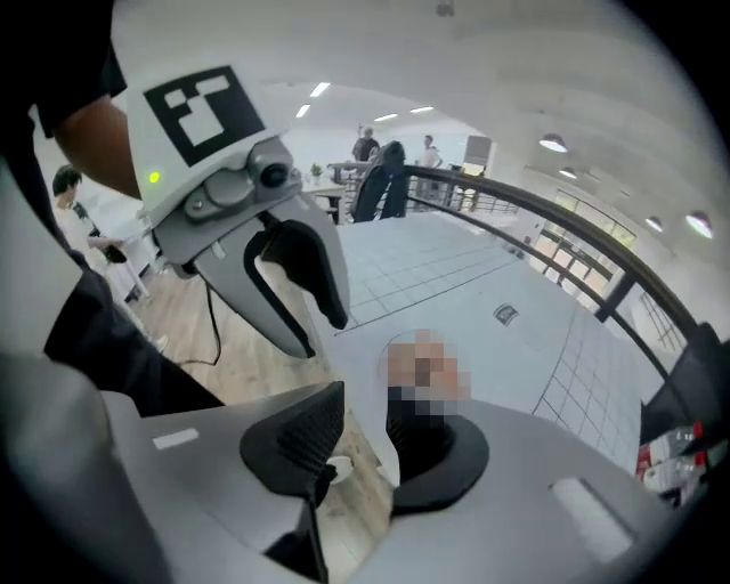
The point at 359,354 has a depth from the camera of 263 millimetres.
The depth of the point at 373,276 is 421 millimetres.
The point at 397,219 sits 793 millimetres from the camera.
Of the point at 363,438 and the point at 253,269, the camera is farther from the point at 363,438.
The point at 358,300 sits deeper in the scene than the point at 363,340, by 72 millimetres.
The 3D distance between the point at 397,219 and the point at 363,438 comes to 837 millimetres.
